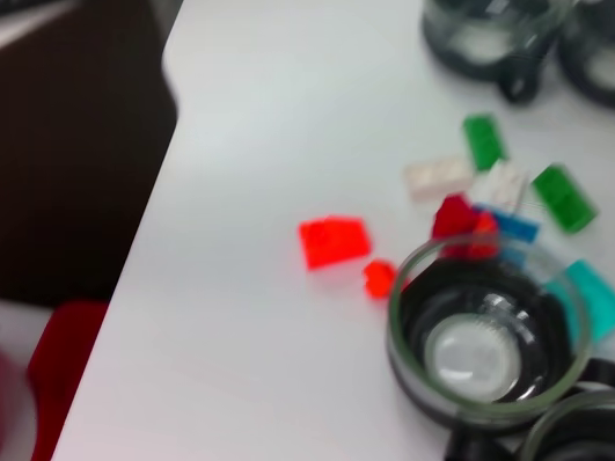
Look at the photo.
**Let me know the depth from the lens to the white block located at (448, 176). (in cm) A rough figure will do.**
36 centimetres

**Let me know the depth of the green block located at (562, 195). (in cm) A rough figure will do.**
34 centimetres

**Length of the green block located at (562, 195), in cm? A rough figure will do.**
3 centimetres

